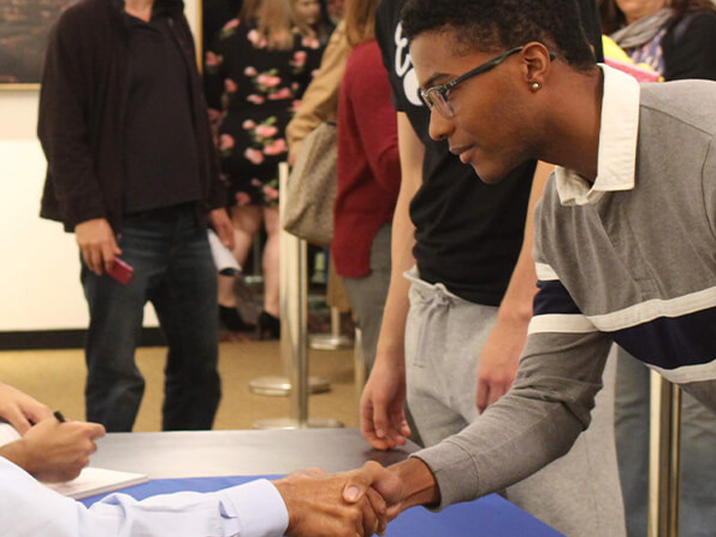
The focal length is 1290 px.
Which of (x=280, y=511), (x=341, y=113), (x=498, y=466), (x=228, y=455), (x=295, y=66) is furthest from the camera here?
(x=295, y=66)

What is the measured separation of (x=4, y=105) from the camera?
678 centimetres

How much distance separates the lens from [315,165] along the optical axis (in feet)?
13.0

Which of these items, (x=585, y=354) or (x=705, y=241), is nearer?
(x=705, y=241)

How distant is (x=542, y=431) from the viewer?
1774 millimetres

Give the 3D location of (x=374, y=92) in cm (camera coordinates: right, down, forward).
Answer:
(4, -43, 312)

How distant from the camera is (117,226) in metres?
3.66

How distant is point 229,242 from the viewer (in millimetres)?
4344

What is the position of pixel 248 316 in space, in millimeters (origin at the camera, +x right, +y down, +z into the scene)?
(-399, 173, 4702)

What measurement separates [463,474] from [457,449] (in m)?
0.04

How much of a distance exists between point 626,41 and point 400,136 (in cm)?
100

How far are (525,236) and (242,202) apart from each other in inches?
163

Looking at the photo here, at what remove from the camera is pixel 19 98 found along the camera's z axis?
681 cm

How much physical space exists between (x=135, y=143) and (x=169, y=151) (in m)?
0.10

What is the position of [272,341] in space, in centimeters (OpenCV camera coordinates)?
(-50, 43, 759)

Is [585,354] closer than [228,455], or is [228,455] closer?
[585,354]

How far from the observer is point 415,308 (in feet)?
7.71

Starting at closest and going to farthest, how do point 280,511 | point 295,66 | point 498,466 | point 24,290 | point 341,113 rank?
point 280,511 < point 498,466 < point 341,113 < point 295,66 < point 24,290

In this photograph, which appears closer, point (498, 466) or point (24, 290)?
point (498, 466)

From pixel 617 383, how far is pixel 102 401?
4.78 ft

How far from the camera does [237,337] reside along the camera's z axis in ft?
24.6

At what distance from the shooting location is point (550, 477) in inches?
82.7

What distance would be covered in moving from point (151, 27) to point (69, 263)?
3.45 meters
